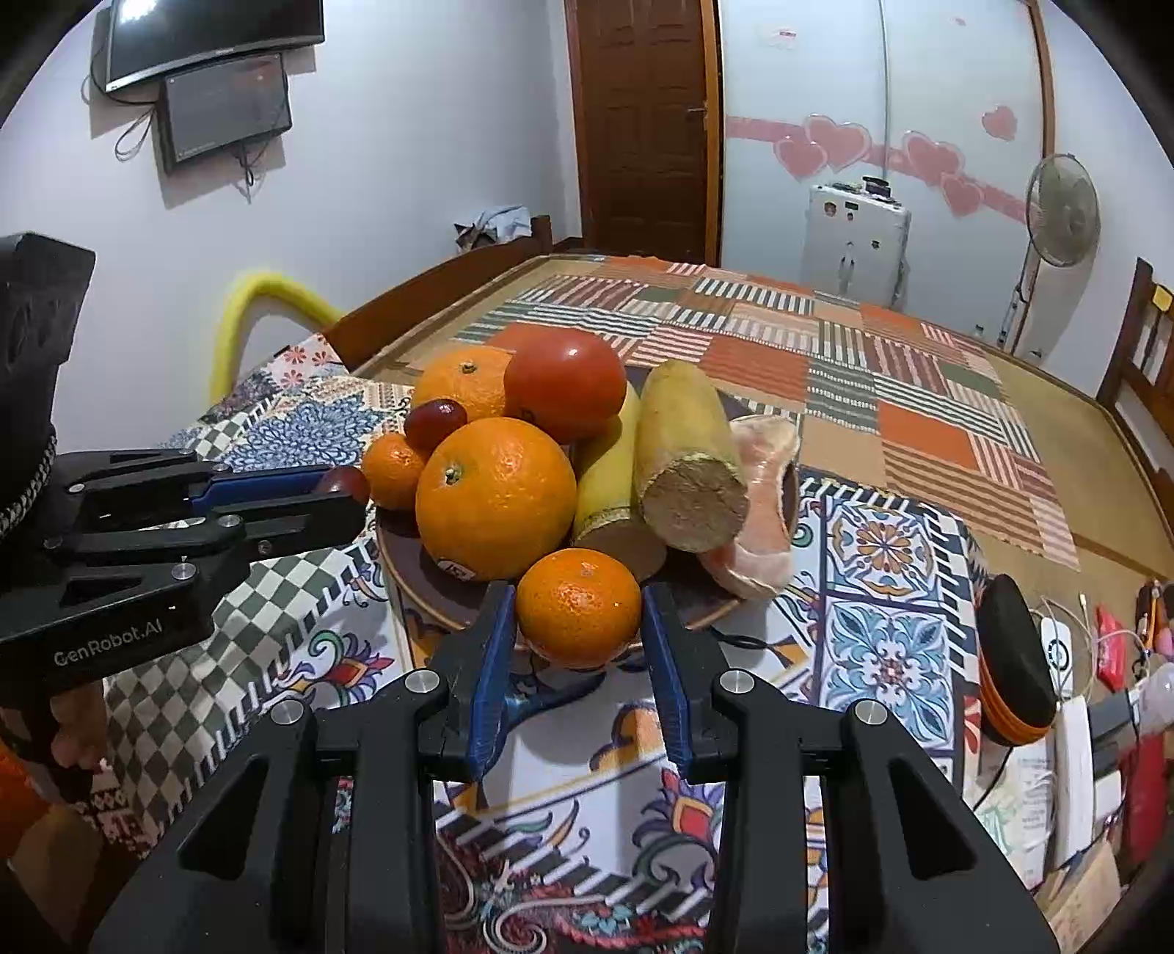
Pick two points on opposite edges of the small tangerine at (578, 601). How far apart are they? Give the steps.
Physical size ~ 3.2 cm
Edge pixels: (578, 548), (578, 669)
Apparent size = 669 - 548 = 121 px
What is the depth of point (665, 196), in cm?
216.6
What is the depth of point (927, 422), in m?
0.559
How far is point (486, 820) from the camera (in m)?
0.115
